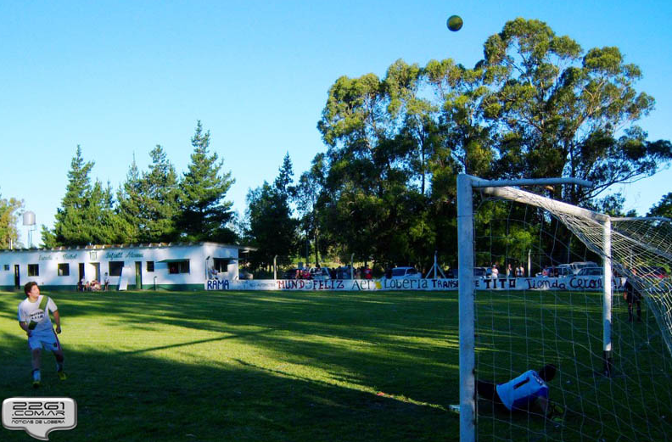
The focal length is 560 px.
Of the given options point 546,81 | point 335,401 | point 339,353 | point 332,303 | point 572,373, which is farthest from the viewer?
point 546,81

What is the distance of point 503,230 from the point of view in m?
35.6

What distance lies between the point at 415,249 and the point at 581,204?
12970 millimetres

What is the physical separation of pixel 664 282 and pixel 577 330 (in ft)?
22.2

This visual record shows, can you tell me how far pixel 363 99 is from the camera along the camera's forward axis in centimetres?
5090

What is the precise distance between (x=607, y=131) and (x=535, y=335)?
3219 cm

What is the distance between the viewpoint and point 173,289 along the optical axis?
152 ft

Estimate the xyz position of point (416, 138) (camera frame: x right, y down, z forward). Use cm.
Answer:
(669, -687, 4684)

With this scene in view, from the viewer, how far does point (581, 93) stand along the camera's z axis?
137ft

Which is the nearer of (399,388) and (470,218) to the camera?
(470,218)

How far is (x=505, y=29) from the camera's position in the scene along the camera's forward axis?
4427cm

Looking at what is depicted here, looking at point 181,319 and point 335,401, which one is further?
point 181,319

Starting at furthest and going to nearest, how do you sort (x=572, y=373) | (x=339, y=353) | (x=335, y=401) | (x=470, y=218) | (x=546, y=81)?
(x=546, y=81)
(x=339, y=353)
(x=572, y=373)
(x=335, y=401)
(x=470, y=218)

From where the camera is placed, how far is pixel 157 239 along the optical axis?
63.9 meters

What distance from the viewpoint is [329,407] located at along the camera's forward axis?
24.5ft

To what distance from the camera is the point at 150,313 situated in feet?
72.9

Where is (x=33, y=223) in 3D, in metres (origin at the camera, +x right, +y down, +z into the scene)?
(-31.65, 0.27, 58.75)

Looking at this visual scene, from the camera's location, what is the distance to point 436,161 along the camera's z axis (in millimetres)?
44278

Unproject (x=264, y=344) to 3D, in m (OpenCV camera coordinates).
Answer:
(-1.70, 2.91, 13.30)

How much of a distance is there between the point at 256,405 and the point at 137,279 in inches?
1692

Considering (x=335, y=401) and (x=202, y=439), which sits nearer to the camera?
(x=202, y=439)

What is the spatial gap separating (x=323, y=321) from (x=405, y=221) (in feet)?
92.1

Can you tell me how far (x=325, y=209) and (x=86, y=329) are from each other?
3234 centimetres
